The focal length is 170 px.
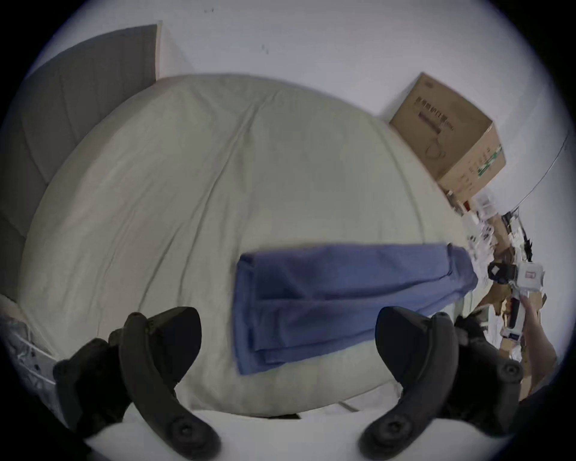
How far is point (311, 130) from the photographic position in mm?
419

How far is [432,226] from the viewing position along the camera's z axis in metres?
0.392

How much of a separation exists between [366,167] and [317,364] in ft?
1.451

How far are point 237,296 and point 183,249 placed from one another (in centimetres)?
8.8

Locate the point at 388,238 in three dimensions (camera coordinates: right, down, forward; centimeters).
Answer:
(19.5, 1.4, 29.6)

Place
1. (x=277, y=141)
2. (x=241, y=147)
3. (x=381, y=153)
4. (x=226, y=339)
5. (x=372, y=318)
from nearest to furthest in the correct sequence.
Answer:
(x=226, y=339), (x=372, y=318), (x=241, y=147), (x=277, y=141), (x=381, y=153)

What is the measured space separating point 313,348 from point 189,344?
15.3 centimetres

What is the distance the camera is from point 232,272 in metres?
0.189

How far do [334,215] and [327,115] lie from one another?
0.480 m

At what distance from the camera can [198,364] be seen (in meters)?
0.128

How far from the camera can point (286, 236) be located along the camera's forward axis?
0.767 ft

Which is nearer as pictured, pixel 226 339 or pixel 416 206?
pixel 226 339

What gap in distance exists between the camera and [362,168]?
0.393m

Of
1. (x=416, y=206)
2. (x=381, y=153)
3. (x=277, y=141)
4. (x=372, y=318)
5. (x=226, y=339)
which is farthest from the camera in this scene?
(x=381, y=153)

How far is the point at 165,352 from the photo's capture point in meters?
0.046

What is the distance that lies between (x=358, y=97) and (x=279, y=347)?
1.233 m

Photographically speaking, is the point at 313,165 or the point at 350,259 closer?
the point at 350,259

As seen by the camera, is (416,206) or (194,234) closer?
(194,234)

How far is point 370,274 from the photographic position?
23.7cm

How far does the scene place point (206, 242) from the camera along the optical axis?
0.644 feet

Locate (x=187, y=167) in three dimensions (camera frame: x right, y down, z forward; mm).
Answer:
(-169, -108, 243)

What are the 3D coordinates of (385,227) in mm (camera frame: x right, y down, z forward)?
(198, -8, 310)

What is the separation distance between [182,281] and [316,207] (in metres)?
0.222
